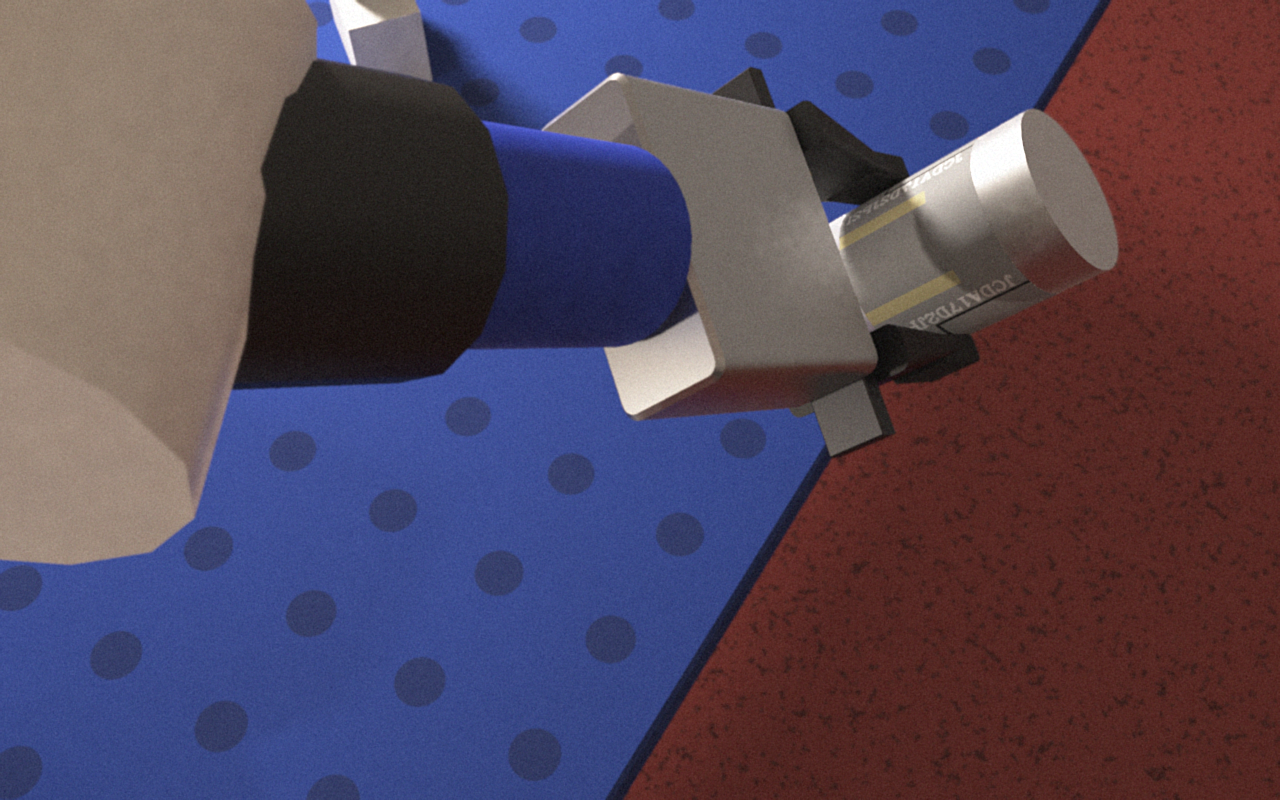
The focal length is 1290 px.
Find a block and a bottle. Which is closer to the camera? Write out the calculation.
Block: pixel (383, 35), depth ≈ 62.3 cm
Bottle: pixel (980, 232), depth ≈ 33.6 cm
Compare the depths: 33.6 < 62.3
Closer: bottle
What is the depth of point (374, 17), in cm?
61.8
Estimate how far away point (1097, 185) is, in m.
0.361
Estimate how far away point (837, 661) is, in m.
1.382
